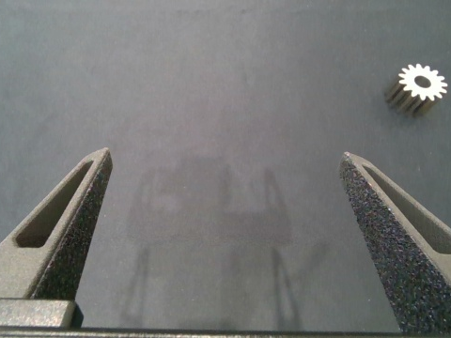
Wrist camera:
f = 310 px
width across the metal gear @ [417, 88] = 1.5 inches
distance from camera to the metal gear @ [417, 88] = 10.8 inches
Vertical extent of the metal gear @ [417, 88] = 1.1 inches
